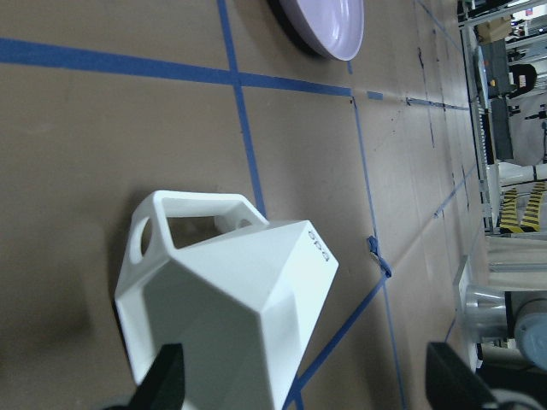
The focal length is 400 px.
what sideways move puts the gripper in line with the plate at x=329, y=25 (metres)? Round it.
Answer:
right by 0.04 metres
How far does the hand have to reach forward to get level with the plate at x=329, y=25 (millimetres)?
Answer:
282 millimetres
